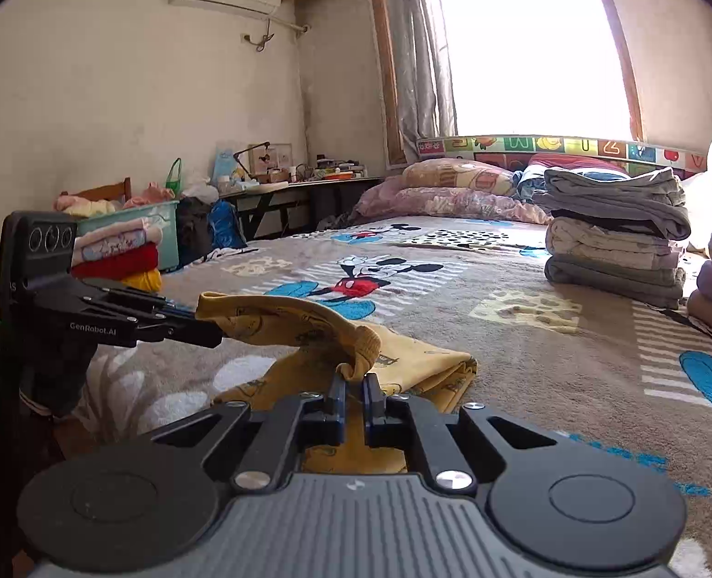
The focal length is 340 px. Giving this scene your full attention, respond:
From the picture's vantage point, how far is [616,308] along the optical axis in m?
0.37

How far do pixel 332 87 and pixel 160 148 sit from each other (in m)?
1.26

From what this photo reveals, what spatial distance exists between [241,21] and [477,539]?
2709mm

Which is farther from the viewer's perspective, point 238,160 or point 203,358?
point 238,160

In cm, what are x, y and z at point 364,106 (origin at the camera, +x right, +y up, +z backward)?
(6.1, 121.4, -204.6)

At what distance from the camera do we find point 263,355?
34.1 centimetres

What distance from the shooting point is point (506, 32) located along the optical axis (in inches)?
52.78

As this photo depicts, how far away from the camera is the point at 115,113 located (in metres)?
1.31

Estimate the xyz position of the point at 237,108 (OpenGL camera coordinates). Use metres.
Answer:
(-0.763, 1.182, -1.916)

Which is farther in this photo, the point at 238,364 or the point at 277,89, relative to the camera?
the point at 277,89

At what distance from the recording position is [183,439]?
0.07 m

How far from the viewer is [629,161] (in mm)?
1161

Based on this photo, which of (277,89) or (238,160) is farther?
(277,89)

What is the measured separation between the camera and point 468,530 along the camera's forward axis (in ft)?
0.14

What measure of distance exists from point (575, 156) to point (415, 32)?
1129 mm

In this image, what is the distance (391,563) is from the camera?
0.119 feet

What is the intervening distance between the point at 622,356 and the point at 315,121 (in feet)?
8.22

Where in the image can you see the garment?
(426, 358)
